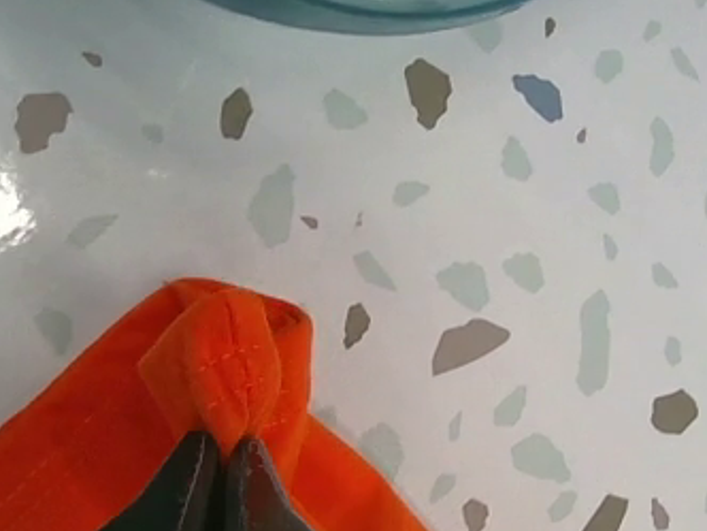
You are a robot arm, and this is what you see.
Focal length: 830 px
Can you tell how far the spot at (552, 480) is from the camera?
It's roughly 0.255 metres from the lens.

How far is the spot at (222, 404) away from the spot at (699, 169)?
About 0.204 metres, straight-line.

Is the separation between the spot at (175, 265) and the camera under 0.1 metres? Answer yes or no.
No

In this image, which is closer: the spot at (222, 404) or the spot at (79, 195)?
The closer one is the spot at (222, 404).

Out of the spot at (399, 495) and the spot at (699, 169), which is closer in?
The spot at (399, 495) sits closer.

